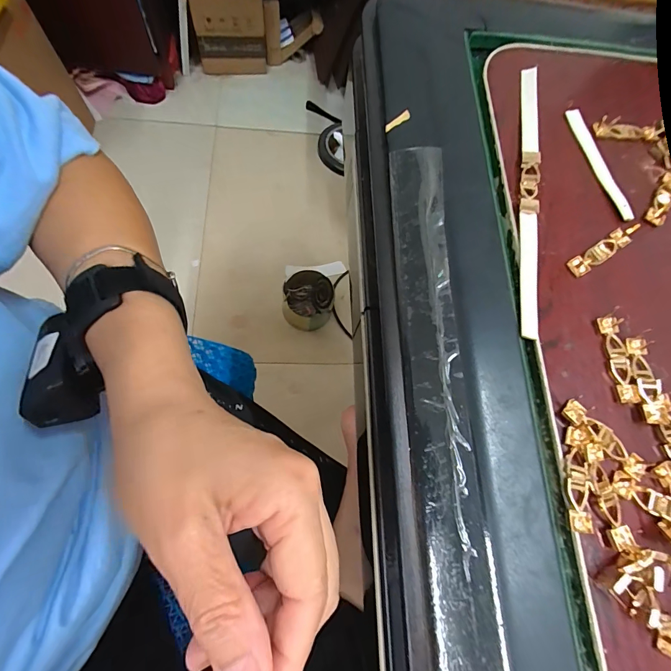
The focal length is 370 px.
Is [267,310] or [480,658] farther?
[267,310]

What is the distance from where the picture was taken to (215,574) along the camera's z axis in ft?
0.420

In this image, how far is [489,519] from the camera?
0.596 feet

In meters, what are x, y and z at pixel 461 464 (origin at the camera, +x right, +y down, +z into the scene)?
(0.065, 0.067, 0.191)

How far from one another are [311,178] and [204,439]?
3.593 feet

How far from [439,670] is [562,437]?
127 millimetres

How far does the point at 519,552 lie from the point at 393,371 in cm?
10.7

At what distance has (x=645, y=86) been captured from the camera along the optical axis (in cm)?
29.0

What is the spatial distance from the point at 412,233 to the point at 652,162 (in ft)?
0.641

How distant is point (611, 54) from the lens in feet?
0.990

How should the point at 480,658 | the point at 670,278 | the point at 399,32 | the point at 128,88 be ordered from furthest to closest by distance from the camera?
the point at 128,88 > the point at 399,32 > the point at 670,278 > the point at 480,658

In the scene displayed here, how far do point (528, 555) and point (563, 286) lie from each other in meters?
0.153

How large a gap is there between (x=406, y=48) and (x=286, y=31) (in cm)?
119.1

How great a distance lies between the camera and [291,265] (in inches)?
40.79

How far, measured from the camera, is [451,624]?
6.74 inches

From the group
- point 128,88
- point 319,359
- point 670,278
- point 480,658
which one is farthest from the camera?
point 128,88

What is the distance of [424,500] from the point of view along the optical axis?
0.617 ft

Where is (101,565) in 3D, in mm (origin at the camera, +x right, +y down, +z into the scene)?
(-165, 162, 259)

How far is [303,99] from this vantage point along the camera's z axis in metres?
1.195

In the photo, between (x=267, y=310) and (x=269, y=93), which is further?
(x=269, y=93)

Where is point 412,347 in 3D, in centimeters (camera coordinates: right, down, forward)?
(4.5, 0.7, 21.4)

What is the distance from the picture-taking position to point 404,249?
231mm

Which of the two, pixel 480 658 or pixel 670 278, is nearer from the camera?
pixel 480 658
